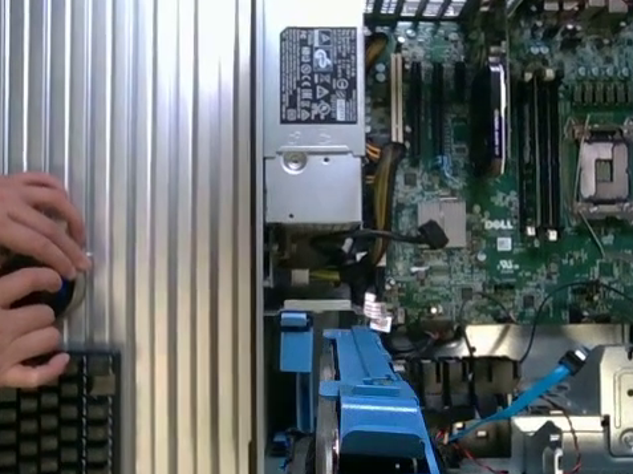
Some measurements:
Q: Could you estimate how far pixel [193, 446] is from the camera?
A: About 49.9 centimetres.
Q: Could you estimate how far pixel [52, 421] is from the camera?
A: About 46.1 centimetres.
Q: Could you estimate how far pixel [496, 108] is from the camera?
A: About 42.5 centimetres.
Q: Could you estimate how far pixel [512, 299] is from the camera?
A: About 48.8 centimetres.
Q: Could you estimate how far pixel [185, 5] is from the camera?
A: About 52.6 centimetres.
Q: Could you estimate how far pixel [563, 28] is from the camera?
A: About 49.2 centimetres.
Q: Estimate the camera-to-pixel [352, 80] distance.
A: About 34.5 centimetres.
